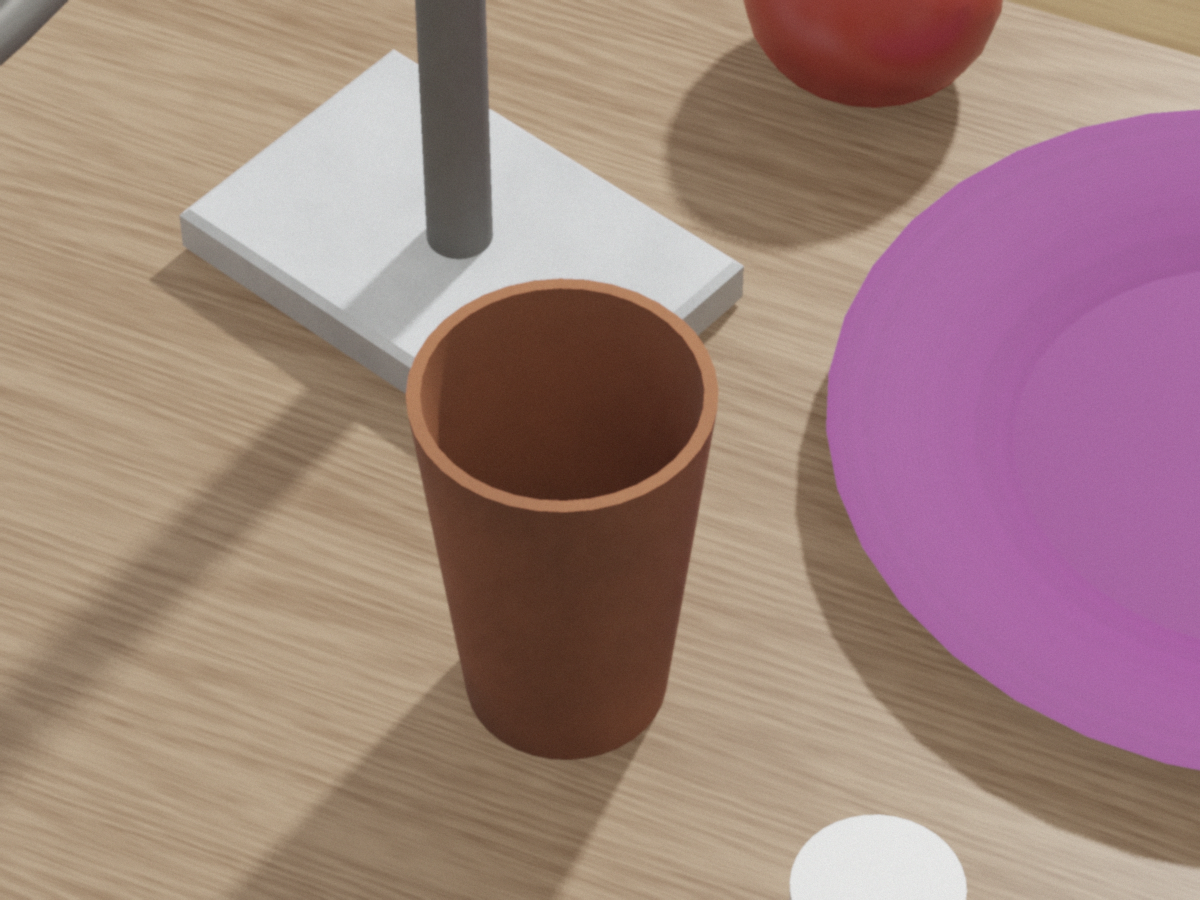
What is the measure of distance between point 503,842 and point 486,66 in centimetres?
18.7

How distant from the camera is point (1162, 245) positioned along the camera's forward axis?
1054mm

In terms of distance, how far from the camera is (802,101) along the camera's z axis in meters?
1.10

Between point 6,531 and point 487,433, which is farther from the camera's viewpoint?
point 6,531

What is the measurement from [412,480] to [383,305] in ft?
0.15

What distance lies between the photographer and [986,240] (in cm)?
104.7

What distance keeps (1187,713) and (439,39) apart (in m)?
0.23

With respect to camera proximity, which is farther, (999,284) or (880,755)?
(999,284)

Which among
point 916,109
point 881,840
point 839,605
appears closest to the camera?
point 881,840

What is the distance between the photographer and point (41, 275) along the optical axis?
1.06 m

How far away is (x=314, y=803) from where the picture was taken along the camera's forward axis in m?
0.95

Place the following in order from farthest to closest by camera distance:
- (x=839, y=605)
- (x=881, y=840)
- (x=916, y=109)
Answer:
(x=916, y=109), (x=839, y=605), (x=881, y=840)

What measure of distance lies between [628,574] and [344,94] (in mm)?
223

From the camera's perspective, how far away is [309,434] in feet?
3.36

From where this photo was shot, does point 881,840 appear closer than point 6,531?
Yes

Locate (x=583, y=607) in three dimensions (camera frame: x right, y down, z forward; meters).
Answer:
(-0.004, 0.034, 0.907)

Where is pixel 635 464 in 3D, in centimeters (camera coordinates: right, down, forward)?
(0.8, 0.3, 94.7)

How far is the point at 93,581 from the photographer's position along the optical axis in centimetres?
99.3

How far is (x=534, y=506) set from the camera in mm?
878

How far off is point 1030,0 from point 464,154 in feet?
4.52

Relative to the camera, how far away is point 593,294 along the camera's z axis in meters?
0.92

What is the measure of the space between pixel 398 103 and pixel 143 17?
8.6cm

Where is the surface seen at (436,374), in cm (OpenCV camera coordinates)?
(-3.5, -1.6, 91.1)
